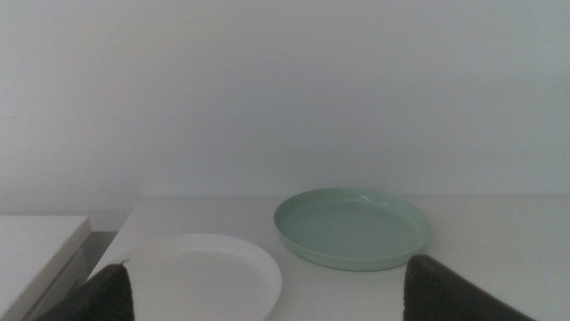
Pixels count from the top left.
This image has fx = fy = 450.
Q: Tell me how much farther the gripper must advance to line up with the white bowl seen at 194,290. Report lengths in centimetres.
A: 29.6cm.
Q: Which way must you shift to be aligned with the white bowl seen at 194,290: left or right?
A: Left.
